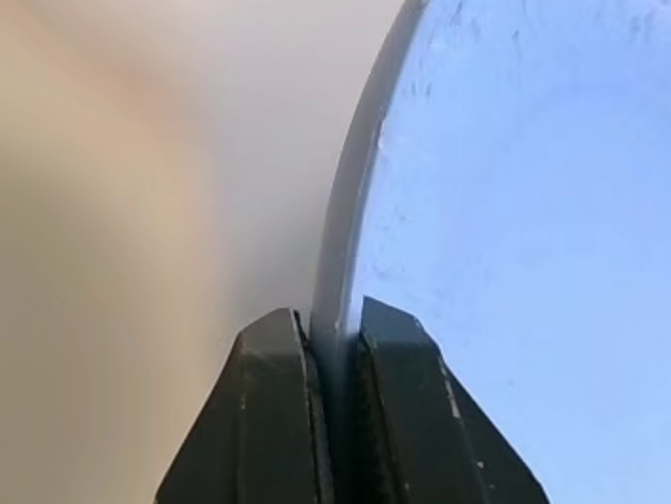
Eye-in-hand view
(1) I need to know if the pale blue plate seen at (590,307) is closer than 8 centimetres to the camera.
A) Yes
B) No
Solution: B
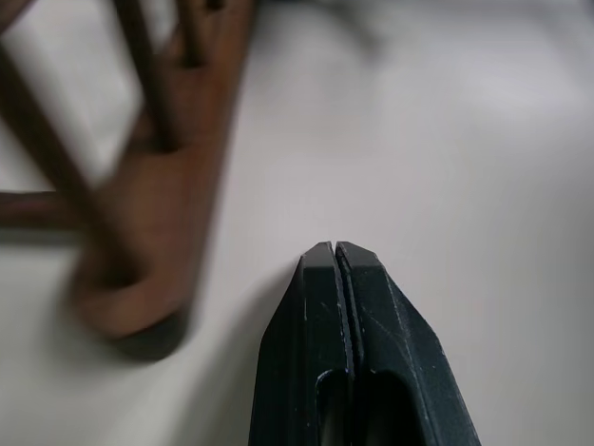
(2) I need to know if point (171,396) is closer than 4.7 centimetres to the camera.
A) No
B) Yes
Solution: A
